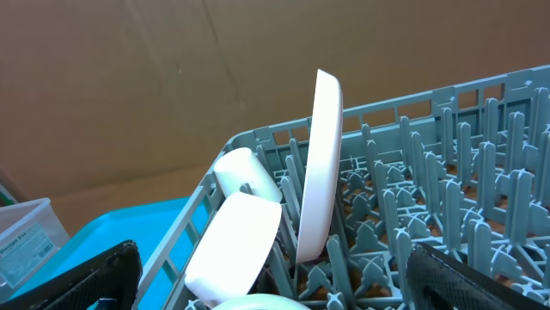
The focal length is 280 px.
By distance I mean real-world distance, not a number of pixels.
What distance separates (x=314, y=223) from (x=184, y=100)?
19.34 inches

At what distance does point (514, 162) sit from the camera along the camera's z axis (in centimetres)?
32.2

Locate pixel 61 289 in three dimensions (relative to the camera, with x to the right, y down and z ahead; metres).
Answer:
(-0.047, 0.030, 0.062)

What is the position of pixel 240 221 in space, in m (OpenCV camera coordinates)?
(-0.027, 0.057, 0.236)

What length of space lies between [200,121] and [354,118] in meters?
0.331

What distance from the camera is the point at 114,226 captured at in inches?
20.74

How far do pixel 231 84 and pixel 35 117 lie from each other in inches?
20.23

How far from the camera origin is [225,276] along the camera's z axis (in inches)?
8.54

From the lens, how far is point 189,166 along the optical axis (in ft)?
2.245

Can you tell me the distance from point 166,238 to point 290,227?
12.3 centimetres

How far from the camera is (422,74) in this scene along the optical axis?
1.710 feet

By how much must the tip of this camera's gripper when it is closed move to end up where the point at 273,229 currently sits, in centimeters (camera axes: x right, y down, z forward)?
(0.1, 2.9, 14.1)

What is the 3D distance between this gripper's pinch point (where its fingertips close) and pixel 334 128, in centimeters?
11.7

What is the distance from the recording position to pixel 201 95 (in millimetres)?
592

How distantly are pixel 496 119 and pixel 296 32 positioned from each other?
0.342 meters

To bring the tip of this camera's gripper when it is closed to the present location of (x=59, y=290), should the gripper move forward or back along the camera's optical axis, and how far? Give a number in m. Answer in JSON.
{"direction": "back", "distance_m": 0.033}

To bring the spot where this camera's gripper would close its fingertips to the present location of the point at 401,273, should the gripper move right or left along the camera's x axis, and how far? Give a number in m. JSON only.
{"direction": "right", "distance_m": 0.099}

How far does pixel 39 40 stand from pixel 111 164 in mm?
308

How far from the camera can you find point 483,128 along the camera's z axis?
401 mm

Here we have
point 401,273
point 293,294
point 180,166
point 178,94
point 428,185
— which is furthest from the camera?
point 180,166

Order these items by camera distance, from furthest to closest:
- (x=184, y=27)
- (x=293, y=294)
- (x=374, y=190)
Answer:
(x=184, y=27) > (x=374, y=190) > (x=293, y=294)

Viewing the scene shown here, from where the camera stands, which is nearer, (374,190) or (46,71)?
(374,190)

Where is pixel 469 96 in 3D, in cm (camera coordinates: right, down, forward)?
(28.3, -8.2, 39.7)

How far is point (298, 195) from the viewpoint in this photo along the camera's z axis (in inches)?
14.96

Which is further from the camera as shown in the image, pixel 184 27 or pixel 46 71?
pixel 46 71

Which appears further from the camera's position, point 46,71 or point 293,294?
point 46,71

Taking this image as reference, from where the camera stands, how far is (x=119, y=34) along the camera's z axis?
55.4cm
